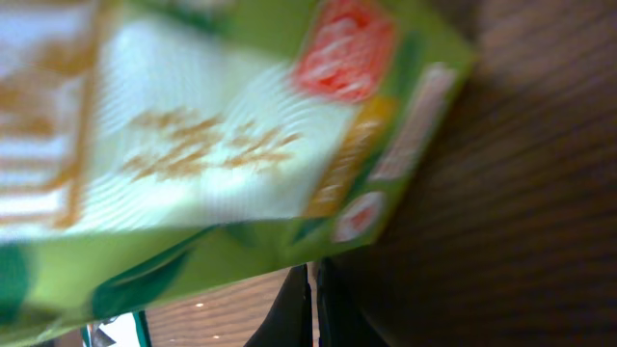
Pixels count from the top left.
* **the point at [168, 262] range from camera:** 2 inches
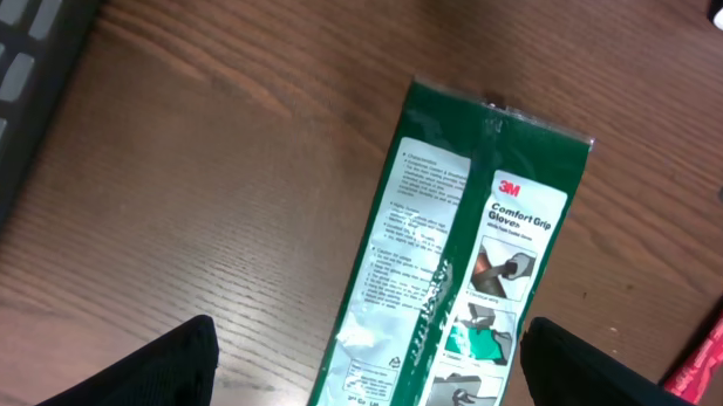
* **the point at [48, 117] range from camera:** 10 inches
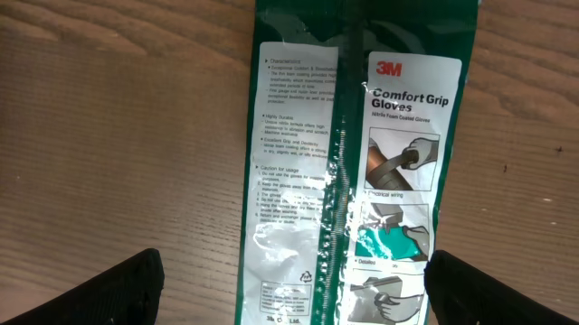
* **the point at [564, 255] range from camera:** 8 inches
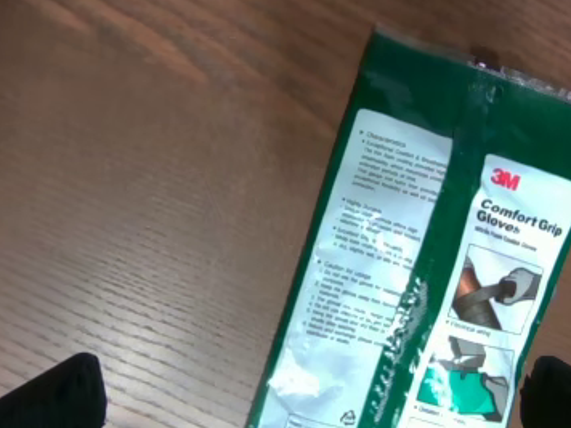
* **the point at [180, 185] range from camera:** 10 inches
